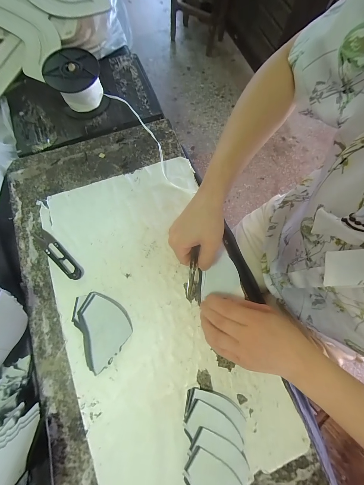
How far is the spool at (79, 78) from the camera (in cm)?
38.3
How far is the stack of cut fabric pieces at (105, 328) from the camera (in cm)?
28.3
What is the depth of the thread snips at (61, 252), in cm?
31.3
